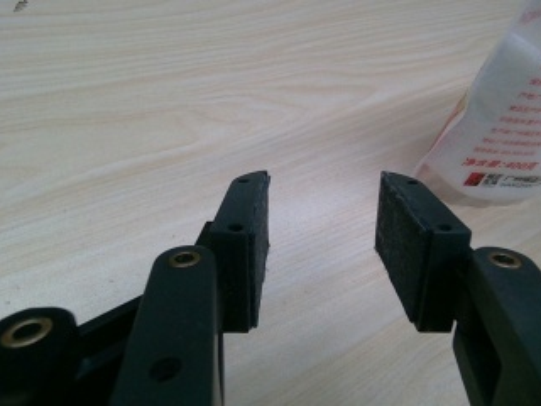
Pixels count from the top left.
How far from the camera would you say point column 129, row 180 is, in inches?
Roughly 7 inches.
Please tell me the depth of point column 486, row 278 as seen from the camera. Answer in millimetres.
Roughly 65 millimetres.
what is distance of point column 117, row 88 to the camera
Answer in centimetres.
Roughly 21 centimetres.
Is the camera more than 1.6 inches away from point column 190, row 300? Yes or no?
Yes.
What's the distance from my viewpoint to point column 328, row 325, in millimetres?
Roughly 145 millimetres.
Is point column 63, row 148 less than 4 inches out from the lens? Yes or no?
No.
